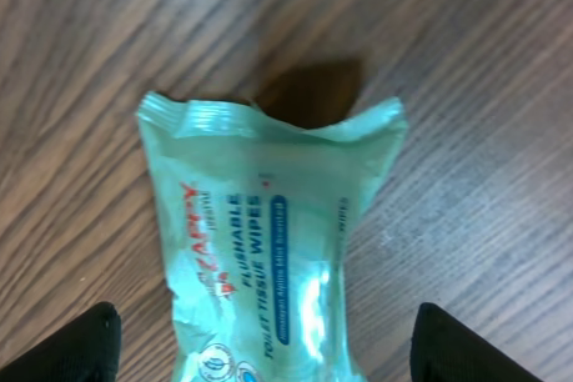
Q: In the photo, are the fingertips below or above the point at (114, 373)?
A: In the photo, the fingertips are above the point at (114, 373).
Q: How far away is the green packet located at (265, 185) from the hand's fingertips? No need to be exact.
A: Something like 0.04 m.
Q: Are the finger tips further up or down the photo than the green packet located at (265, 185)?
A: The finger tips are further down in the photo.
